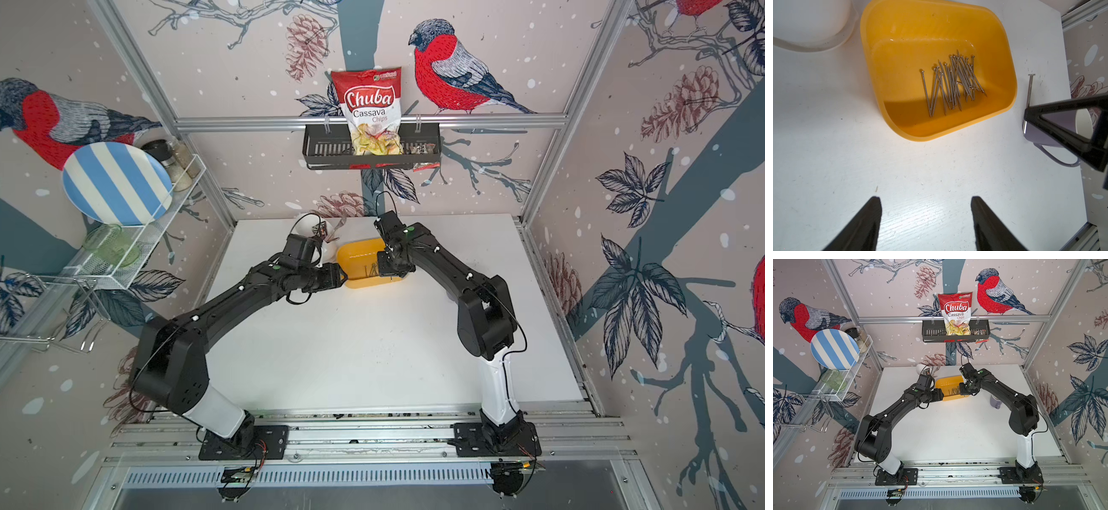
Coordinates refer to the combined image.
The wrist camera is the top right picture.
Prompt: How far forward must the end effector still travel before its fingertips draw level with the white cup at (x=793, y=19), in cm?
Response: Around 7.6 centimetres to go.

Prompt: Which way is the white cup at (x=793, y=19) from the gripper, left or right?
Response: Left!

